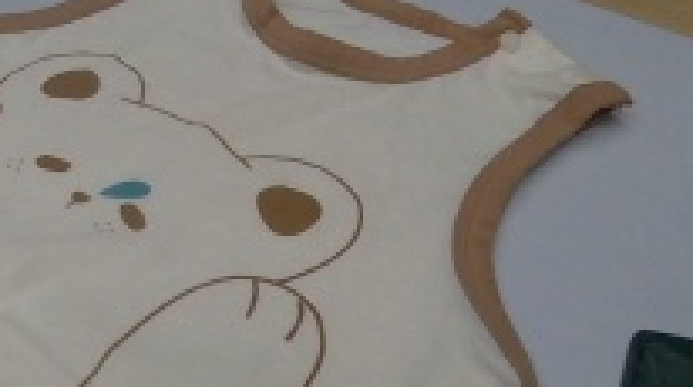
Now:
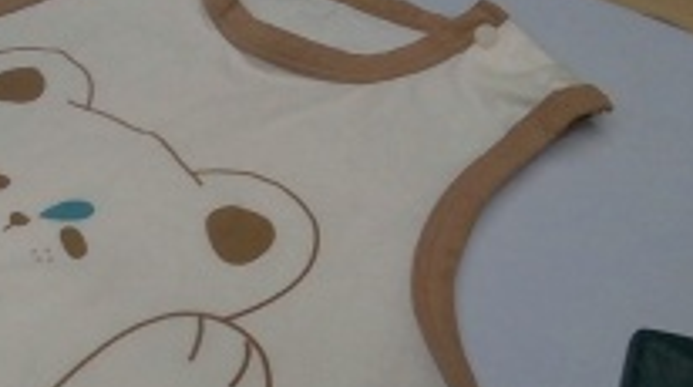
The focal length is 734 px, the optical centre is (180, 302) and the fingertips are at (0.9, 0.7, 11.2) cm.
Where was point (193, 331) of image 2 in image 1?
[249, 292]
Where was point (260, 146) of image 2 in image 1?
[304, 135]
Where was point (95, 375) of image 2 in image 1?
[159, 329]
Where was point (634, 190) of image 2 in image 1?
[657, 173]
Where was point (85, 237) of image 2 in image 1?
[144, 212]
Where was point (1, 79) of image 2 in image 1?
[59, 78]
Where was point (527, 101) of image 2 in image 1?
[551, 96]
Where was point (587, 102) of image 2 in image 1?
[608, 97]
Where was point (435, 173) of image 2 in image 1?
[469, 158]
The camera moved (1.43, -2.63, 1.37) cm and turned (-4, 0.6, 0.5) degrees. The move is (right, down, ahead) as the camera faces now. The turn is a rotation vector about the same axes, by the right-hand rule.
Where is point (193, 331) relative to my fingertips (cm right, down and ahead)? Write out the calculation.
Match in image 1: (249, 292)
Lens distortion: small
Without the rotation = (249, 292) rotated by (4, -0.6, -0.5) degrees = (241, 240)
Disparity in y = 240 − 331 = -91 px
Pixels from centre = 240 − 302 = -62 px
Depth = (focal length × move down − pixels from centre × move ahead) ÷ disparity = (734 × (-2.63) − (-62) × 1.37) ÷ (-91) = (-1930.42 − (-84.94)) ÷ (-91) = -1845.48 ÷ (-91) = 20.3 cm
Right of the camera = (x − centre x) × depth ÷ focal length = (193 − 180) × 20.3 ÷ 734 = 0.4 cm
Down from the camera = (y − centre y) × depth ÷ focal length = (331 − 302) × 20.3 ÷ 734 = 0.8 cm
From the fingertips = (right, down, depth) − fingertips = (0.4, 0.8, 20.3) − (0.9, 0.7, 11.2) = (-0.5, 0.1, 9.1) cm
Between the fingers? no
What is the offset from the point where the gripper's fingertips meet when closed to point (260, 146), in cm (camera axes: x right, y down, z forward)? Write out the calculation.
Match in image 1: (304, 135)
Lens distortion: small
Without the rotation = (304, 135) rotated by (4, -0.6, -0.5) degrees = (297, 79)
Disparity in y = 79 − 146 = -67 px
Pixels from centre = 79 − 302 = -223 px
Depth = (focal length × move down − pixels from centre × move ahead) ÷ disparity = (734 × (-2.63) − (-223) × 1.37) ÷ (-67) = (-1930.42 − (-305.51)) ÷ (-67) = -1624.91 ÷ (-67) = 24.3 cm
Right of the camera = (x − centre x) × depth ÷ focal length = (260 − 180) × 24.3 ÷ 734 = 2.6 cm
Down from the camera = (y − centre y) × depth ÷ focal length = (146 − 302) × 24.3 ÷ 734 = -5.2 cm
From the fingertips = (right, down, depth) − fingertips = (2.6, -5.2, 24.3) − (0.9, 0.7, 11.2) = (1.7, -5.9, 13.1) cm
Between the fingers? no
